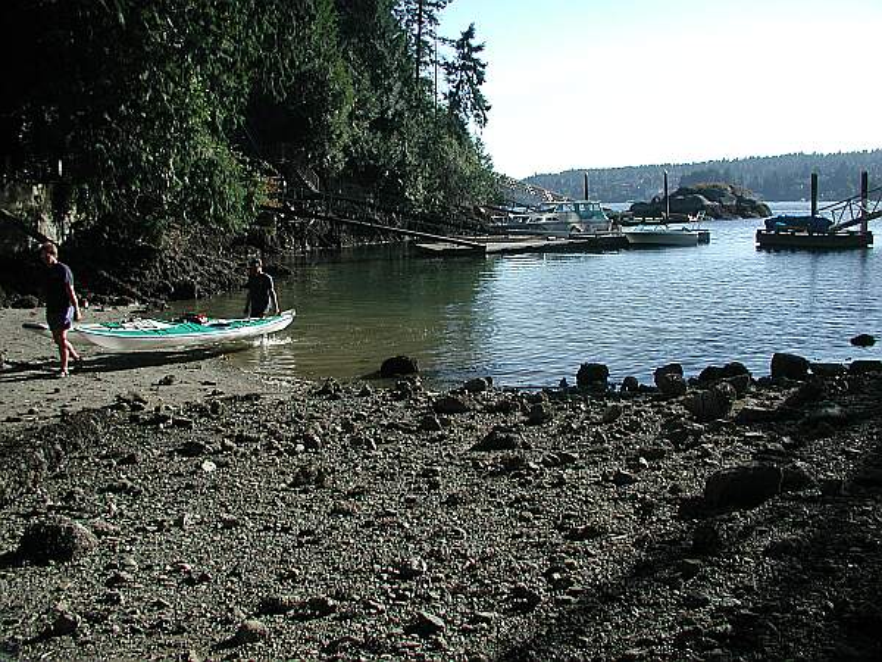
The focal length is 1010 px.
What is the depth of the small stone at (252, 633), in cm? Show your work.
Edges: (232, 637), (268, 633)
Real size ≈ 22.7 cm
Apparent size = √((268 - 232)² + (637 - 633)²) = 36 px
Depth = focal length · real size / apparent size = 1010 · 22.7 / 36 = 636.9 cm
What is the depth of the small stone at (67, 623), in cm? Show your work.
Edges: (51, 623), (80, 623)
Real size ≈ 18.5 cm
Apparent size = 80 - 51 = 29 px
Depth = focal length · real size / apparent size = 1010 · 18.5 / 29 = 644.3 cm
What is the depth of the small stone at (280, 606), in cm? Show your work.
Edges: (258, 603), (297, 603)
Real size ≈ 26.3 cm
Apparent size = 297 - 258 = 39 px
Depth = focal length · real size / apparent size = 1010 · 26.3 / 39 = 681.1 cm
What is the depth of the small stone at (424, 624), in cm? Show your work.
Edges: (407, 622), (444, 632)
Real size ≈ 23.8 cm
Apparent size = √((444 - 407)² + (632 - 622)²) = 38 px
Depth = focal length · real size / apparent size = 1010 · 23.8 / 38 = 632.6 cm
